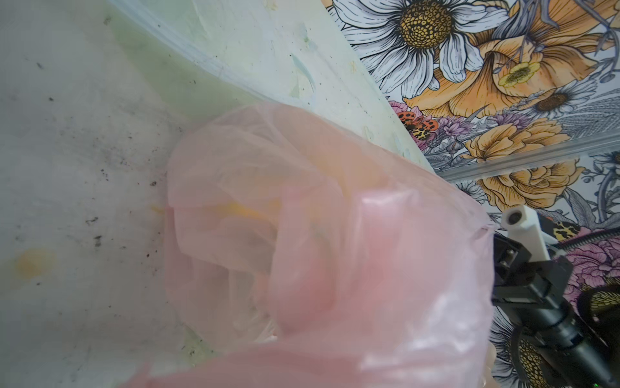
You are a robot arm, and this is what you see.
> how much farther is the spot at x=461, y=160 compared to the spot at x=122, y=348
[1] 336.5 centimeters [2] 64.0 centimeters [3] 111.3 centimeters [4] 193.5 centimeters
2
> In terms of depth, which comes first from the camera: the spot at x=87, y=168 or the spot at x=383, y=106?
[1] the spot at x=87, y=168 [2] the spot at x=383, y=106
1
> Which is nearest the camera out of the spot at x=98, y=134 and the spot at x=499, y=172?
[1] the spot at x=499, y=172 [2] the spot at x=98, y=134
2
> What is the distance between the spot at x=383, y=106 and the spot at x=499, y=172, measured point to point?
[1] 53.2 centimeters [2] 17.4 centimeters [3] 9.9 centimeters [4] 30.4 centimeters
1
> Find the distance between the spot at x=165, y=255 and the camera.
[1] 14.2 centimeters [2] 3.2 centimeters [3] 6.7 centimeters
1
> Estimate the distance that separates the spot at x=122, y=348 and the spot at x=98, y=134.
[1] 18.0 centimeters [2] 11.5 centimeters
2
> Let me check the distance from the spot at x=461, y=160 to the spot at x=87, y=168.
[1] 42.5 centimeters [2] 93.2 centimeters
2
